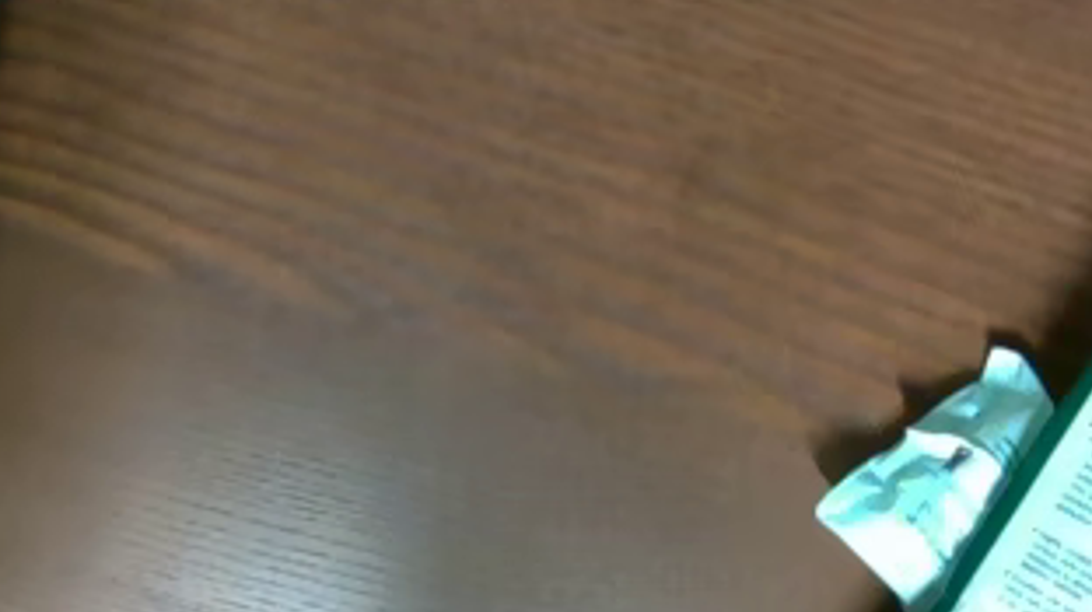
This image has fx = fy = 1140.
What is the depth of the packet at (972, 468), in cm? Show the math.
Physical span: about 7.6 cm
Opposite edges: (868, 562), (1048, 401)
Span in the image = sqrt((1048 - 868)^2 + (562 - 401)^2) = 241 px
Depth = focal length * physical span / span in the image = 1140 * 7.6 / 241 = 36.0 cm
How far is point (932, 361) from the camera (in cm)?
37.5
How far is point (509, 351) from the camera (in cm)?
37.4
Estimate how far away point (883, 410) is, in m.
0.377
